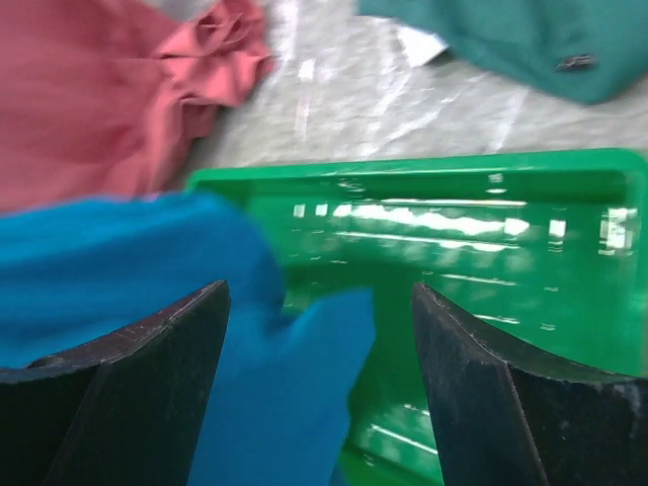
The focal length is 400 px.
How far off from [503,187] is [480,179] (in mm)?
19

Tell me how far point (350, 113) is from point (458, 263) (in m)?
0.17

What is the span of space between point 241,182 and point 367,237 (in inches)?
5.11

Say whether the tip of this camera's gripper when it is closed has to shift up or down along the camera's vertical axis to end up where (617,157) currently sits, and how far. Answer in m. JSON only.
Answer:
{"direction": "up", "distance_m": 0.059}

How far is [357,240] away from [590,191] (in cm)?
17.5

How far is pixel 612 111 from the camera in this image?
245mm

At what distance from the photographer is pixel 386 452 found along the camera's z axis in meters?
0.31

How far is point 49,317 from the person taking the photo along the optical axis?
0.458 feet

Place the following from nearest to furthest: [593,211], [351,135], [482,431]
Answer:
[482,431]
[593,211]
[351,135]

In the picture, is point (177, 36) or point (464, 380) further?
point (177, 36)

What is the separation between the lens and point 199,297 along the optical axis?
0.12 metres

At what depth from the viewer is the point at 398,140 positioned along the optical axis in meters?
0.33

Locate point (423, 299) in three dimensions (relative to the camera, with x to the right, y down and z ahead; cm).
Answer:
(3.0, 1.9, 13.0)

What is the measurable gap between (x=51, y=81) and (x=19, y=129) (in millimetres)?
73

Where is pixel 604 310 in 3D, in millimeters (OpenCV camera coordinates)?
(163, 41, 235)

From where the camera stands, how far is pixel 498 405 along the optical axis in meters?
0.07

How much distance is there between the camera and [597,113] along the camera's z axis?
0.25 metres

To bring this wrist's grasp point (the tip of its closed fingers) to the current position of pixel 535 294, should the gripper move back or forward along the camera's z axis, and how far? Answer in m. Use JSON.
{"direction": "forward", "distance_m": 0.109}

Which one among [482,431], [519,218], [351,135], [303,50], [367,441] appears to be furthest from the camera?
[303,50]

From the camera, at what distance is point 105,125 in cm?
49.0

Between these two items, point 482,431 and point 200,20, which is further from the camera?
point 200,20

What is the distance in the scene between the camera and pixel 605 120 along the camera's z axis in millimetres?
247

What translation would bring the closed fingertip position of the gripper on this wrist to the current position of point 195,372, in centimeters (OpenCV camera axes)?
(-3.4, 2.0, -3.4)

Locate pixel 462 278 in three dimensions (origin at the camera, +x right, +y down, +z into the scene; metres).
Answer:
(0.094, 0.028, 0.287)

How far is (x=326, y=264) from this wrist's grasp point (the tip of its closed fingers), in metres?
0.21

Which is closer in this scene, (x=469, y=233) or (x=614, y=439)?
(x=614, y=439)

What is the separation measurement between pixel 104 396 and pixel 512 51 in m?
0.31
